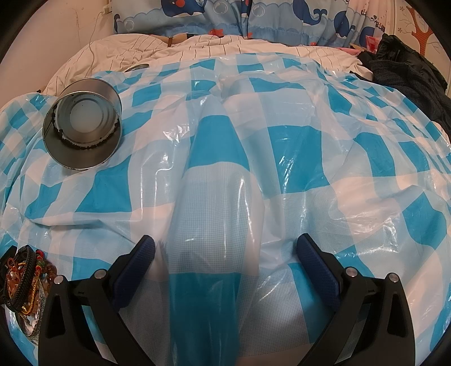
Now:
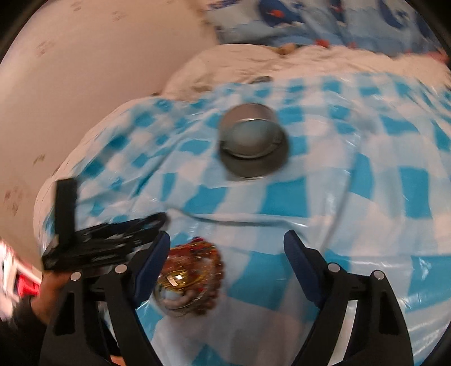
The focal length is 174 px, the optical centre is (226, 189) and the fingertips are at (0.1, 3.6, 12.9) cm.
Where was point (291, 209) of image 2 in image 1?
[107, 201]
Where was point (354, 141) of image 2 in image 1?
[202, 103]
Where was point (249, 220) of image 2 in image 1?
[71, 221]
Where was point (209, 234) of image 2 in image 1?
[45, 242]
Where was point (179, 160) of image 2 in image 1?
[32, 159]
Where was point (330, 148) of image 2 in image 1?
[168, 117]
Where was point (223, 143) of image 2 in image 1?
[62, 131]
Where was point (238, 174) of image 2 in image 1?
[72, 166]
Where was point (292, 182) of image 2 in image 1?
[117, 166]
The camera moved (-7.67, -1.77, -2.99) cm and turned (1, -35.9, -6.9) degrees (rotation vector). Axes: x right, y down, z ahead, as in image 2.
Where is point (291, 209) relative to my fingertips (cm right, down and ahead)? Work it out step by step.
In image 1: (107, 201)
Lens distortion: too large to triangulate
Depth by eye ≈ 17.0 cm
Right of the camera ≈ 6.8 cm
Down from the camera ≈ 2.1 cm
From the fingertips = (right, down, depth) - fingertips = (6.8, 2.1, 17.0) - (0.1, 3.6, 12.9) = (6.7, -1.5, 4.1) cm
If I closed now, would that point be between the fingertips? no
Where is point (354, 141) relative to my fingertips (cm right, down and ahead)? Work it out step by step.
In image 1: (202, 103)
Lens distortion: too large to triangulate
Depth by eye ≈ 16.5 cm
Right of the camera ≈ 15.7 cm
Down from the camera ≈ -5.9 cm
From the fingertips = (right, down, depth) - fingertips = (15.7, -5.9, 16.5) - (0.1, 3.6, 12.9) = (15.6, -9.5, 3.6) cm
If I closed now, would that point be between the fingertips? no
